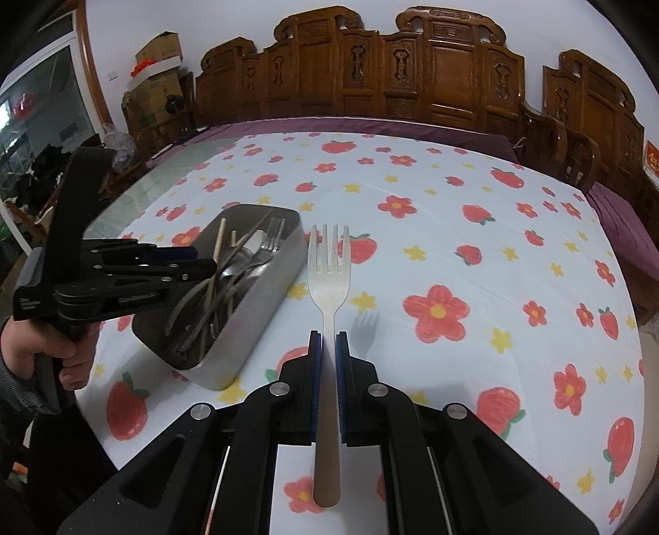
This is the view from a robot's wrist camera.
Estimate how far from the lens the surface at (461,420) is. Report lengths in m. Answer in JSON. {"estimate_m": 0.060}
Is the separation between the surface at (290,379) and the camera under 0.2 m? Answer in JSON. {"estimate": true}
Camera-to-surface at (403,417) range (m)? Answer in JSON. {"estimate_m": 0.065}
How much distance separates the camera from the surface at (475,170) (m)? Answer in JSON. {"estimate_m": 0.419}
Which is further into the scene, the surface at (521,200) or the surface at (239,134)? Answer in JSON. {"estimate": "surface at (239,134)"}
